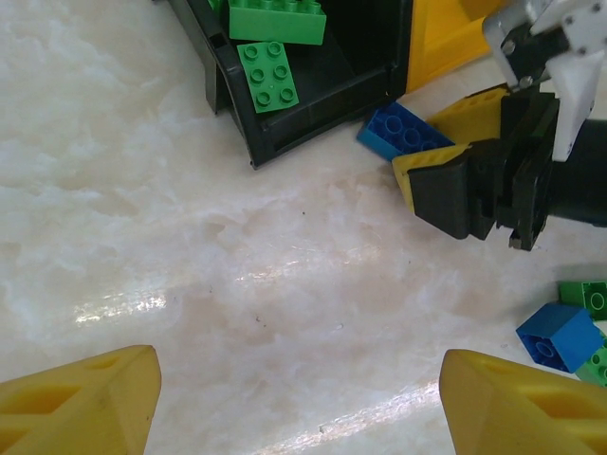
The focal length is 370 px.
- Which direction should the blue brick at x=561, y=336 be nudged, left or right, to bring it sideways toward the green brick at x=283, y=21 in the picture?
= left
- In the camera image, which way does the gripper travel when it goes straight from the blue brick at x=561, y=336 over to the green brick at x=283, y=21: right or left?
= left
